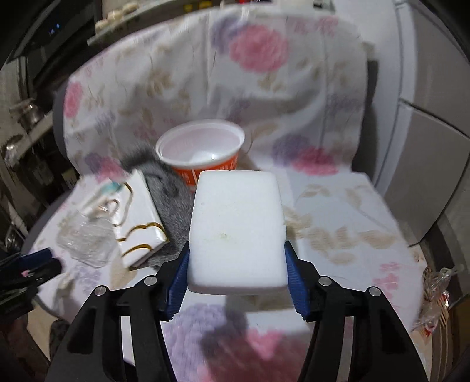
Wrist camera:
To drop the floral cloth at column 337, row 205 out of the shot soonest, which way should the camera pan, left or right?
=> left
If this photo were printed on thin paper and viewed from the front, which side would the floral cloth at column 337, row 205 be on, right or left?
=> right
